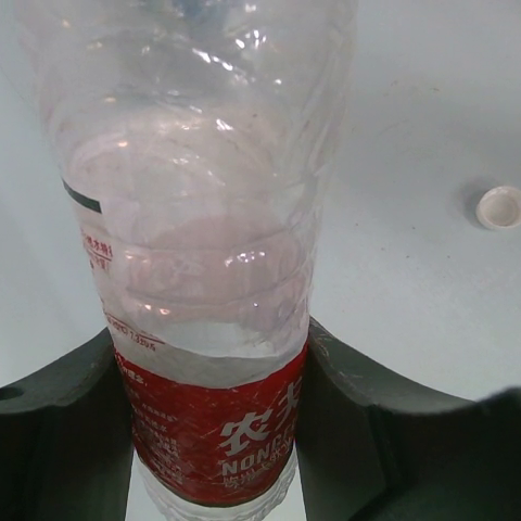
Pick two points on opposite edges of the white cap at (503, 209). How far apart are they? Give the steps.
Real span: about 3.2 cm
Endpoints: (503, 186), (503, 229)
Span in the image = 229 - 186 = 43 px
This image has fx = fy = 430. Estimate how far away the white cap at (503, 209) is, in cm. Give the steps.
Distance = focal length * real span / span in the image = 430 * 3.2 / 43 = 32.0 cm
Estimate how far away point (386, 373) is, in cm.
8.8
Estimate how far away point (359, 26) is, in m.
0.365
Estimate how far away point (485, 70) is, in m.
0.331
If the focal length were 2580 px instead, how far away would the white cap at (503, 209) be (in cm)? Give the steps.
Distance = focal length * real span / span in the image = 2580 * 3.2 / 43 = 192.0 cm
